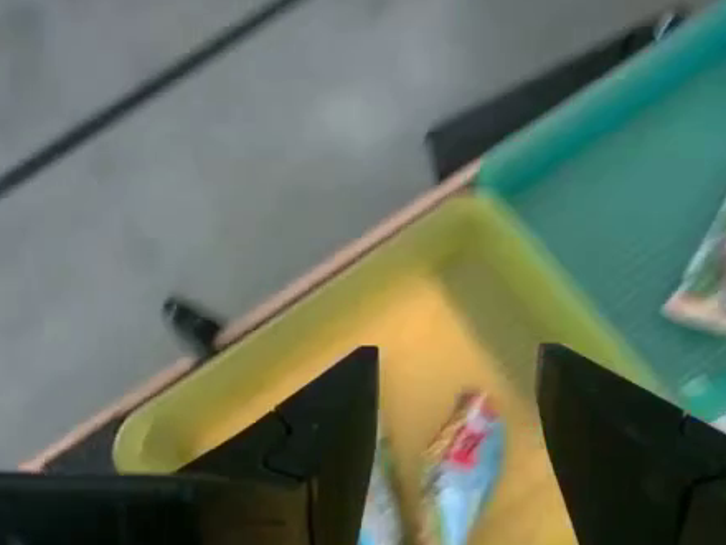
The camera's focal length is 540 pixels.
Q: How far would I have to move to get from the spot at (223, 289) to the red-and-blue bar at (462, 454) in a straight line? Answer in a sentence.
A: The real-world distance between the spot at (223, 289) and the red-and-blue bar at (462, 454) is approximately 3.5ft.
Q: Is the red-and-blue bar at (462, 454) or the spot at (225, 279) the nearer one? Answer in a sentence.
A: Of the red-and-blue bar at (462, 454) and the spot at (225, 279), the one in front from the camera's view is the red-and-blue bar at (462, 454).
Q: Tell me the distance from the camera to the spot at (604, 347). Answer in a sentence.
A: The picture puts the spot at (604, 347) at a depth of 0.9ft.
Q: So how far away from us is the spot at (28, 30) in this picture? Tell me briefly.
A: The spot at (28, 30) appears at a camera distance of 5.9ft.
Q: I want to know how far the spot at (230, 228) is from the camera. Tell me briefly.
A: The spot at (230, 228) appears at a camera distance of 4.5ft.
